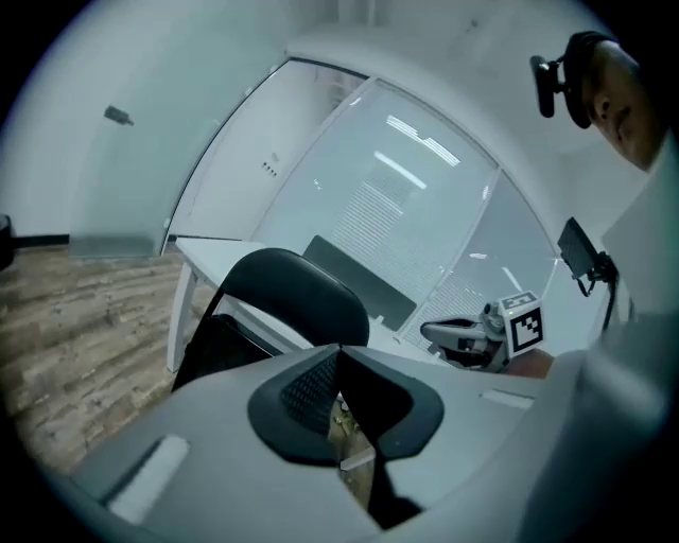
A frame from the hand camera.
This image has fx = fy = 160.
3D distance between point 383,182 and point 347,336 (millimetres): 918
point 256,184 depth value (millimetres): 2149
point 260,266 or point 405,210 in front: point 260,266
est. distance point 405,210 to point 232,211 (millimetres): 2352
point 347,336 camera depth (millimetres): 411
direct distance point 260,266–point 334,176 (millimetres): 795
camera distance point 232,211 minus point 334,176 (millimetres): 1154
